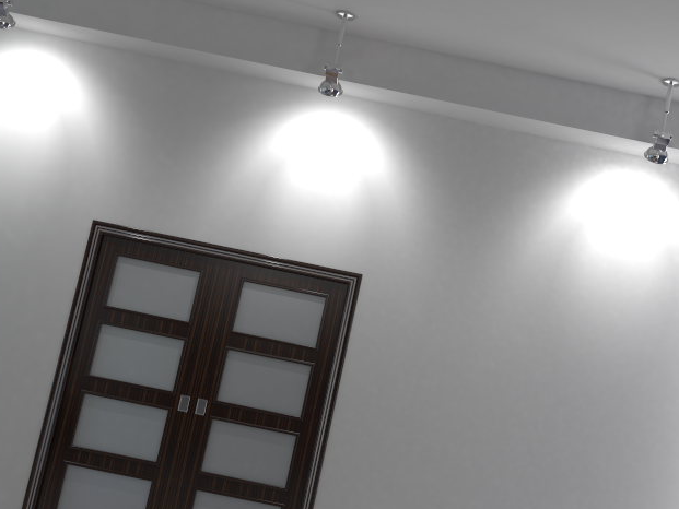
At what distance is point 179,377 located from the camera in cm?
622

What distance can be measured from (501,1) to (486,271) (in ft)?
5.82

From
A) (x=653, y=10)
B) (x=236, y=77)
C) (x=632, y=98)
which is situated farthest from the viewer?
(x=236, y=77)

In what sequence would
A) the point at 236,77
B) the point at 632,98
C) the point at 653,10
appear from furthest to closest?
1. the point at 236,77
2. the point at 632,98
3. the point at 653,10

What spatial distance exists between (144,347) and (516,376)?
2.38m

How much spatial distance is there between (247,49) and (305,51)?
0.36 m

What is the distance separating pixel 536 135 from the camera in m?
6.34

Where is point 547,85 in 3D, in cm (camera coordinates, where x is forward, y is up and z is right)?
(608, 107, 131)

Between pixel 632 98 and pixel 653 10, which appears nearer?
pixel 653 10

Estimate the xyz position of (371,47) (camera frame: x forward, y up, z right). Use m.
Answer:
(6.18, 1.30, 0.20)

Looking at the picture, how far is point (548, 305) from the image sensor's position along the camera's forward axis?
6.16m

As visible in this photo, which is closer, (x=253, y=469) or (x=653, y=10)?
(x=653, y=10)

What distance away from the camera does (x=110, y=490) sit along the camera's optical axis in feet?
20.2

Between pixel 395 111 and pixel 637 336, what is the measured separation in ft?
7.08

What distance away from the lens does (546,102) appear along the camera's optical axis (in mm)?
6065

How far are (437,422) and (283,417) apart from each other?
98 cm

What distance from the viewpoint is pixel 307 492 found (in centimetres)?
604

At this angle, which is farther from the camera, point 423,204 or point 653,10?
point 423,204

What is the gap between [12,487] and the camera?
20.2ft

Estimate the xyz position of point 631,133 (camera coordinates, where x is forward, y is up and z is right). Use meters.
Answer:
(6.01, 0.76, 1.84)

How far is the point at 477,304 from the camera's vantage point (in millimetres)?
6183

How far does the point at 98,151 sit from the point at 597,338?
344 cm

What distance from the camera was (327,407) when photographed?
20.1ft
